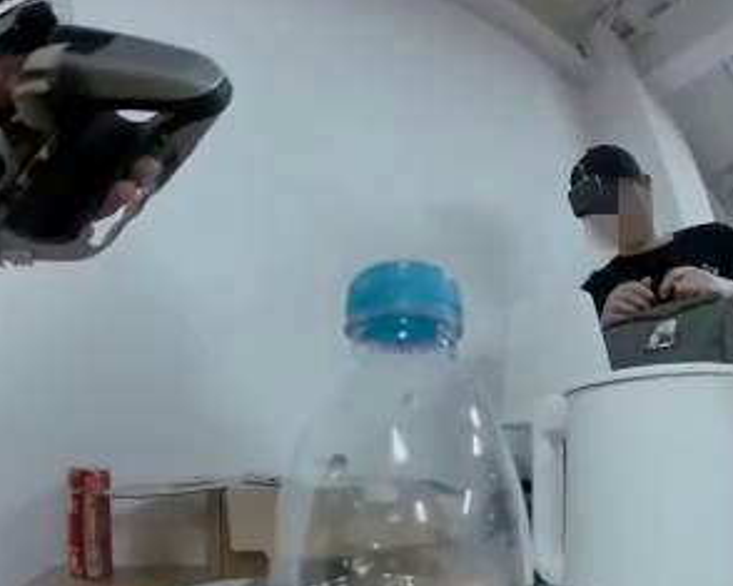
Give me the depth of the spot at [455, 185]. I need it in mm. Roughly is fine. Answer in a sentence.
From where the picture was taken, the spot at [455, 185] is about 922 mm away.
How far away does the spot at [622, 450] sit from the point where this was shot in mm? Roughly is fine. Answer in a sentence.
The distance between the camera and the spot at [622, 450] comes out to 186 mm.
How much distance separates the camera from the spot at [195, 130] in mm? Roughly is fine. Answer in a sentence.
The z-distance from the camera to the spot at [195, 130] is 183 mm.
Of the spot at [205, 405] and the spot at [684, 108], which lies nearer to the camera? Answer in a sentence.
In the depth comparison of the spot at [205, 405] and the spot at [684, 108], the closer one is the spot at [205, 405].
